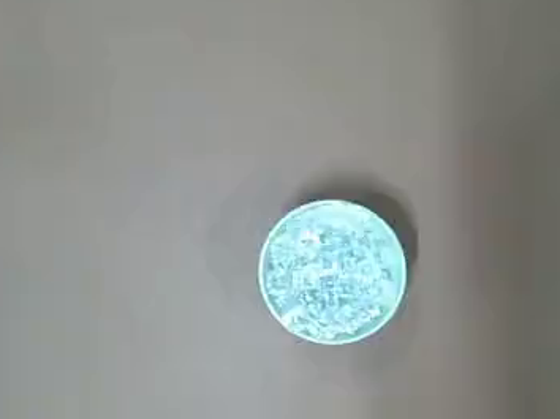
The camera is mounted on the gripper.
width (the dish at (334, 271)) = 138 millimeters
